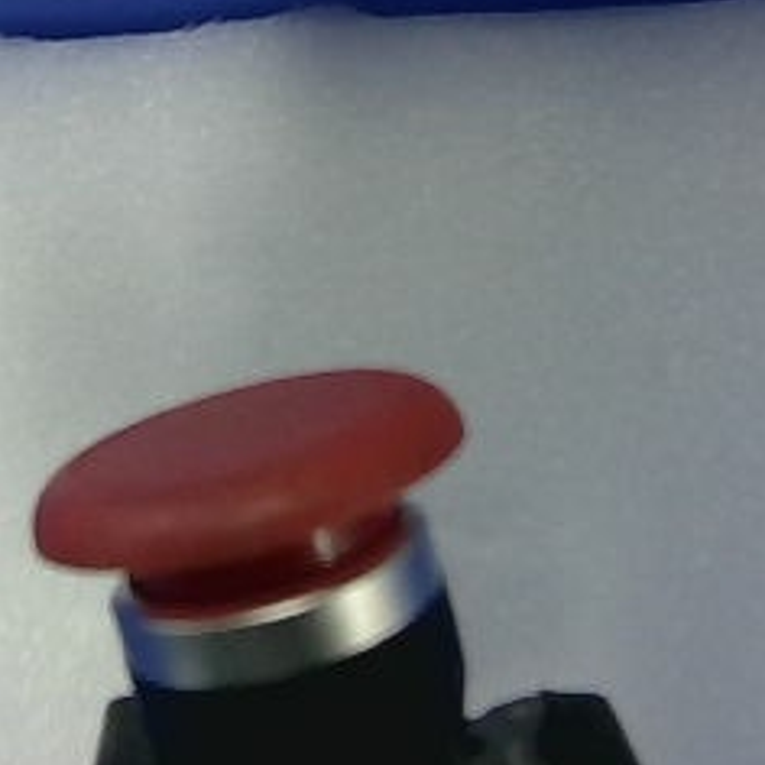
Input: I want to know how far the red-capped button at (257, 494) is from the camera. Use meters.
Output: Close to 0.140 m.
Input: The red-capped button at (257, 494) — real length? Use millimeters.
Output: Estimated 42 mm.
